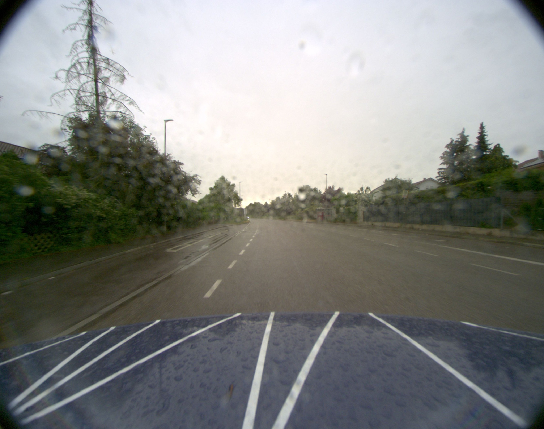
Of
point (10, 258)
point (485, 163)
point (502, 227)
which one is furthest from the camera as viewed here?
point (485, 163)

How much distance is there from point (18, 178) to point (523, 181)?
2102cm

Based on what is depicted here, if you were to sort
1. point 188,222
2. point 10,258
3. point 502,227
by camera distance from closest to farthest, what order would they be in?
point 10,258
point 502,227
point 188,222

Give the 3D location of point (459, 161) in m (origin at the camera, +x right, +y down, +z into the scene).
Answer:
(18.87, -5.55, 19.37)

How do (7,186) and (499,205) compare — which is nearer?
(7,186)

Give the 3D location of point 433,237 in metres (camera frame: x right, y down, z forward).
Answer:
(9.77, 1.25, 11.67)

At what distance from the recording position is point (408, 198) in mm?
16501

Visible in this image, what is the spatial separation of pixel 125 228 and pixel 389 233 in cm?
1680

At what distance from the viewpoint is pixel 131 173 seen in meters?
11.5

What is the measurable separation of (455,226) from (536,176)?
4058 millimetres

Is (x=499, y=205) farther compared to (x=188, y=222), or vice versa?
(x=188, y=222)

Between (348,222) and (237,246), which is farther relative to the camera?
(348,222)

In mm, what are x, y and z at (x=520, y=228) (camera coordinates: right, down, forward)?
(11928, 575, 9202)

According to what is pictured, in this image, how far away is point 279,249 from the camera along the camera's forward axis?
925 centimetres

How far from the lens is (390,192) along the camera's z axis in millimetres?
45703

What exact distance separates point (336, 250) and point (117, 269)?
8085 millimetres

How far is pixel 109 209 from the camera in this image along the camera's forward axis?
905 centimetres

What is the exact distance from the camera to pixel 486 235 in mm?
10440

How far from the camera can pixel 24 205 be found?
22.4 feet

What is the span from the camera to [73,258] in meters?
6.59

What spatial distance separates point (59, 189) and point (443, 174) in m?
30.8

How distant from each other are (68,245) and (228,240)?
23.8 ft

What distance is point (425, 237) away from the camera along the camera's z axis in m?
11.6
